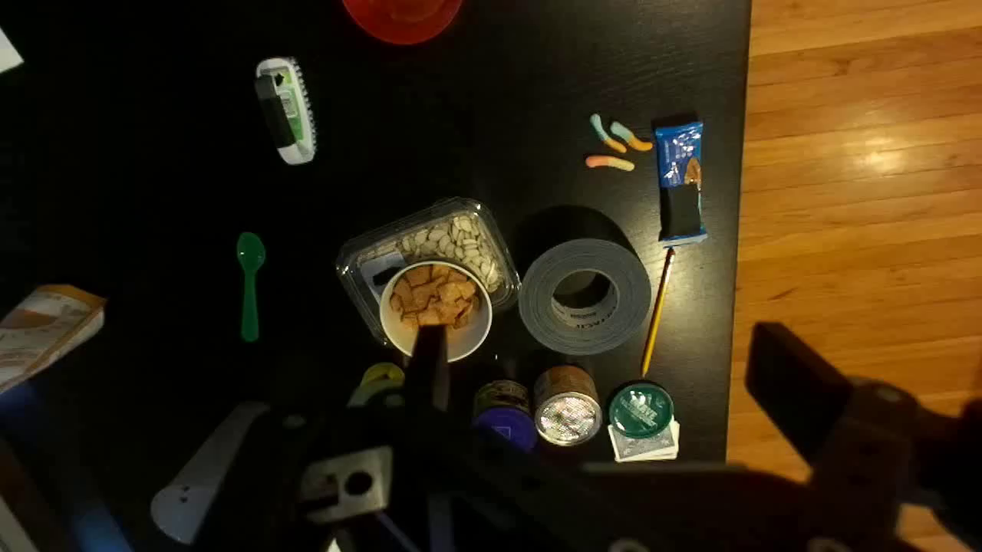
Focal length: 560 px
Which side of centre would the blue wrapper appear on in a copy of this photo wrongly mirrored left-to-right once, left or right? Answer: Left
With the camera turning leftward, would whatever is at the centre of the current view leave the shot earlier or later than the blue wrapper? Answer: Later
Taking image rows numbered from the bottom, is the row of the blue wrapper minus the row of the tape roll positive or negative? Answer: Positive
